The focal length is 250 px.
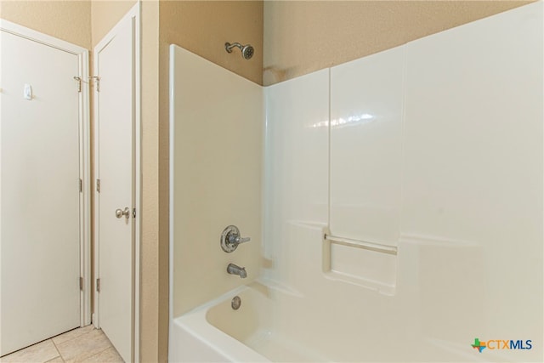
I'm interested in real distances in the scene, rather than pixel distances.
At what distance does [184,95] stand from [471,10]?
4.26ft

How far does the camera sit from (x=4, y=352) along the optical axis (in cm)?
153

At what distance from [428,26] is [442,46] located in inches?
6.1

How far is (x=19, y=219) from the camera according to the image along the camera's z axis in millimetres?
1565

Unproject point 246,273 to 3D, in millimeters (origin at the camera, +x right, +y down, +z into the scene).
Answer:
(-149, 526, 1430)

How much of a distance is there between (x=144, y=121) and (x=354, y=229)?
1212 millimetres

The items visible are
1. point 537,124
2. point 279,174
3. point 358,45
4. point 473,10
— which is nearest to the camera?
point 537,124

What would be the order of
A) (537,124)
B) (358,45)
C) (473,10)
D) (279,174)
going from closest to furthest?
1. (537,124)
2. (473,10)
3. (358,45)
4. (279,174)

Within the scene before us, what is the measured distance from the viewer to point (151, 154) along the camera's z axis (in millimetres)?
1204

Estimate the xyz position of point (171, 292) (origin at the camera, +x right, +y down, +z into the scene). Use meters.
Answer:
(-0.48, 0.53, 1.18)

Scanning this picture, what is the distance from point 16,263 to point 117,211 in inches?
32.4

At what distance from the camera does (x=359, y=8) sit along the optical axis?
133 centimetres

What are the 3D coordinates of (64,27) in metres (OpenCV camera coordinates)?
(-1.41, -1.05, 1.70)

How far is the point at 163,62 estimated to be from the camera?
3.79 feet

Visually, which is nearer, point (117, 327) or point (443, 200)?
point (443, 200)

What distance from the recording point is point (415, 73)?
1.12m

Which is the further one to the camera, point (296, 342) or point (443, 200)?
point (296, 342)

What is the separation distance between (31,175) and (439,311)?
2385mm

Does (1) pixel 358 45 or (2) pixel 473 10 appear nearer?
(2) pixel 473 10

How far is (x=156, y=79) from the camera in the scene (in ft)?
3.81

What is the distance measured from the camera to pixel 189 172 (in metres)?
1.22

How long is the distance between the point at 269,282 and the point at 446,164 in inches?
46.2

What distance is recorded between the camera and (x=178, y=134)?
3.84ft
